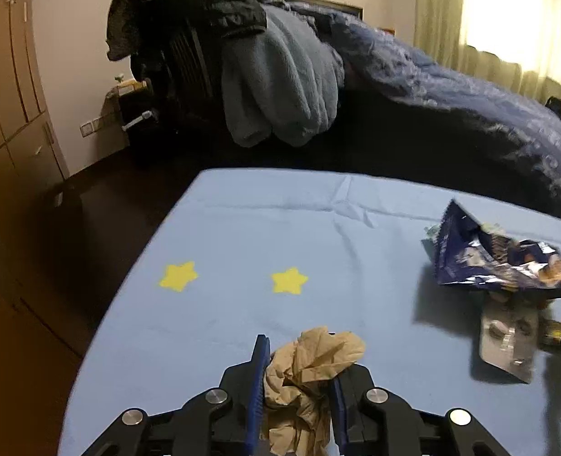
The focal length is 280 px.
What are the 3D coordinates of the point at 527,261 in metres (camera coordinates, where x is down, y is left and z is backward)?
(0.015, -0.174, -0.139)

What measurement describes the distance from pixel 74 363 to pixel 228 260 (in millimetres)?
493

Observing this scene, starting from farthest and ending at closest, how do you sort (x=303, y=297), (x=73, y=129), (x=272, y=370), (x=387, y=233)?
(x=73, y=129) > (x=387, y=233) > (x=303, y=297) > (x=272, y=370)

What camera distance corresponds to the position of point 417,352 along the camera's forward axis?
13.3cm

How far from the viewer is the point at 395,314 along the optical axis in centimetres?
15.5

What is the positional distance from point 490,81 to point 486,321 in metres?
3.270

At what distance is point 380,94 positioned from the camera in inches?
24.49

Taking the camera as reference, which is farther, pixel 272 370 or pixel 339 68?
pixel 339 68

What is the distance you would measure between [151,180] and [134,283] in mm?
1464

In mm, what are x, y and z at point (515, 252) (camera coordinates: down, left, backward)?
(10, -169, -148)

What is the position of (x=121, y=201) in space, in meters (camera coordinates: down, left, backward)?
(-0.174, 0.859, -1.331)

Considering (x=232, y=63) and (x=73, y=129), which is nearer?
(x=232, y=63)

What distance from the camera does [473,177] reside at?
516mm

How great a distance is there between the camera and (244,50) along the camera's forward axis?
462 mm

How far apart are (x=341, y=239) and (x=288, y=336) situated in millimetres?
92

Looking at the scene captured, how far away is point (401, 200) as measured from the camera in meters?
0.252

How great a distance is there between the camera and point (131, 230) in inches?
44.35

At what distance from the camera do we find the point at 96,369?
0.128 metres

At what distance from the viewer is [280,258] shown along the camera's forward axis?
0.197 metres

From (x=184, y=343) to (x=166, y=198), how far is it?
1.273 metres

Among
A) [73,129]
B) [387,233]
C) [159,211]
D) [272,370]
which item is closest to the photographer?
[272,370]

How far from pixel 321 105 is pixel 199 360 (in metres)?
0.587

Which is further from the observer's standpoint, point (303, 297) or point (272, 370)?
point (303, 297)
